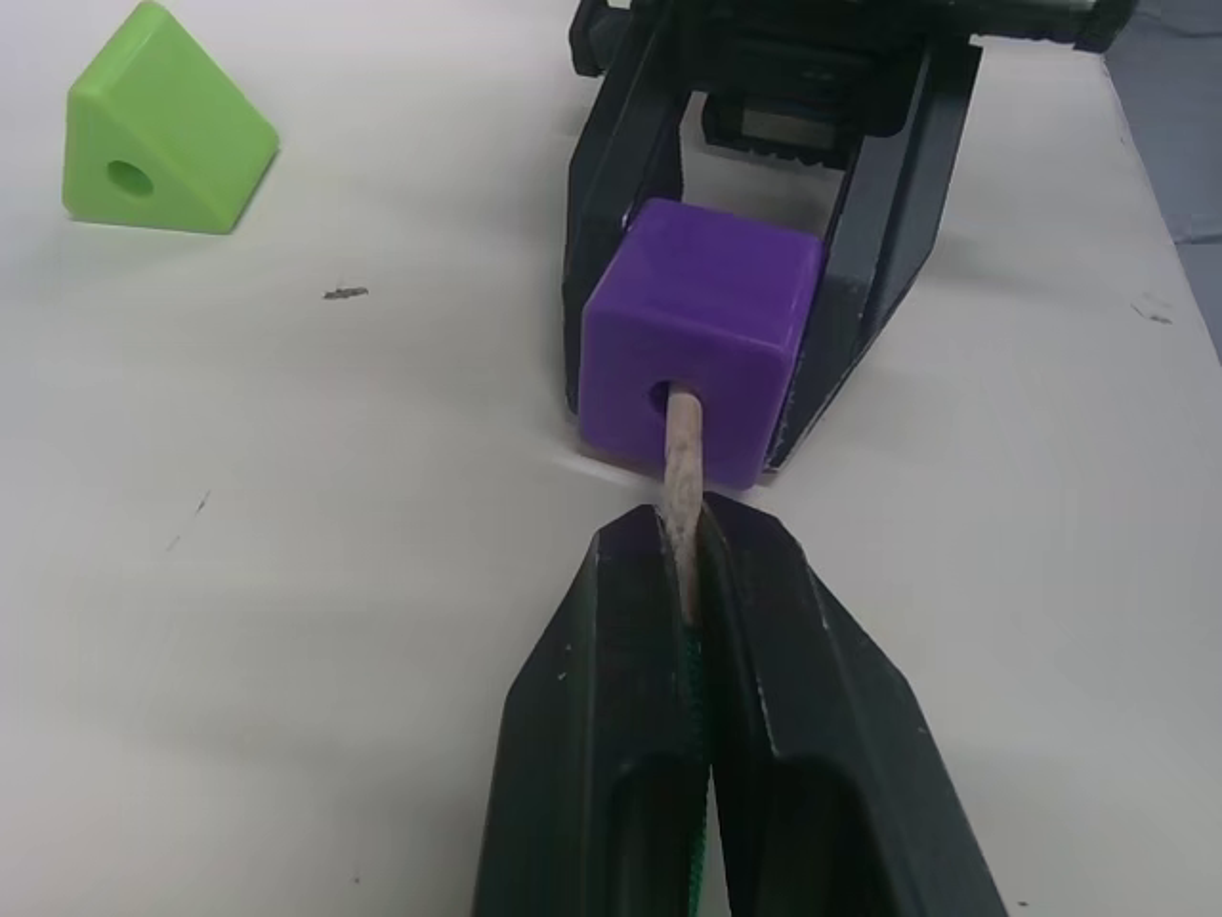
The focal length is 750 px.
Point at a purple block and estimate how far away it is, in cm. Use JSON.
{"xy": [699, 337], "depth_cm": 9.6}
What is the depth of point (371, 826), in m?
0.084
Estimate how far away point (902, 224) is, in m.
0.107
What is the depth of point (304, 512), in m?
0.106
